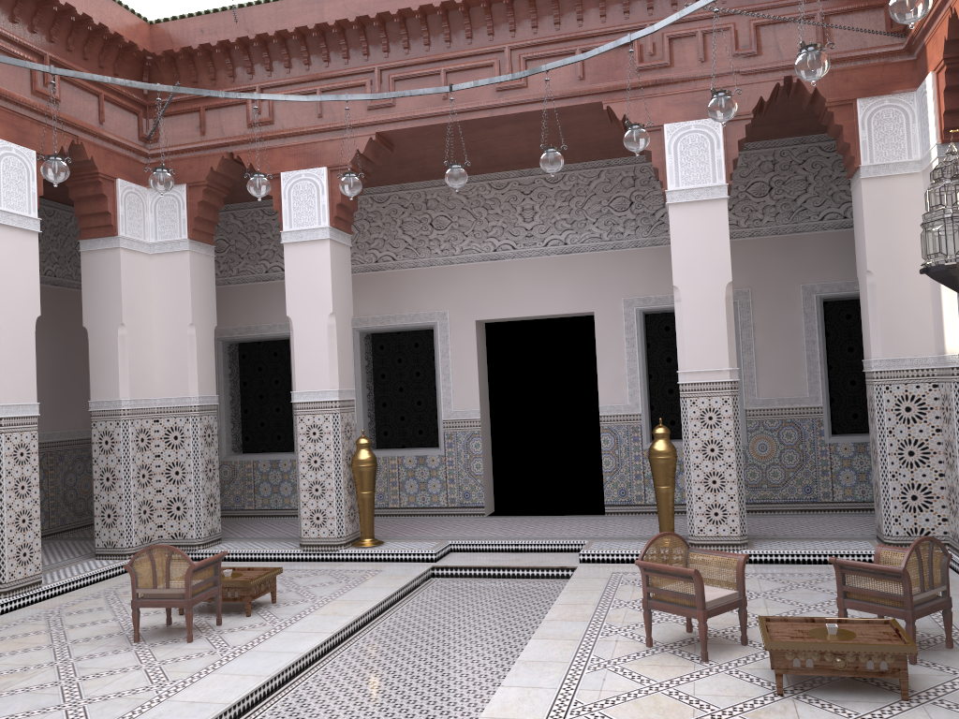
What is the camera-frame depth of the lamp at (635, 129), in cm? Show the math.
Edge pixels: (632, 41), (626, 149)
True size parallel to the image plane ≈ 32.5 cm
Size in the image = √((632 − 626)² + (149 − 41)²) = 108 px
Focal length ≈ 830 px
Distance = focal length × true size / size in the image = 830 × 32.5 / 108 = 249.8 cm
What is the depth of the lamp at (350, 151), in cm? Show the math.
Edge pixels: (348, 102), (342, 194)
True size parallel to the image plane ≈ 32.1 cm
Size in the image = √((348 − 342)² + (194 − 102)²) = 92 px
Distance = focal length × true size / size in the image = 830 × 32.1 / 92 = 289.6 cm
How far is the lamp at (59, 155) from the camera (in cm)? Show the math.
Edge pixels: (48, 74), (63, 182)
True size parallel to the image plane ≈ 33.3 cm
Size in the image = √((63 − 48)² + (182 − 74)²) = 109 px
Distance = focal length × true size / size in the image = 830 × 33.3 / 109 = 253.6 cm
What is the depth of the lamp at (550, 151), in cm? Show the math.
Edge pixels: (548, 76), (546, 173)
True size parallel to the image plane ≈ 31.6 cm
Size in the image = √((548 − 546)² + (173 − 76)²) = 97 px
Distance = focal length × true size / size in the image = 830 × 31.6 / 97 = 270.4 cm
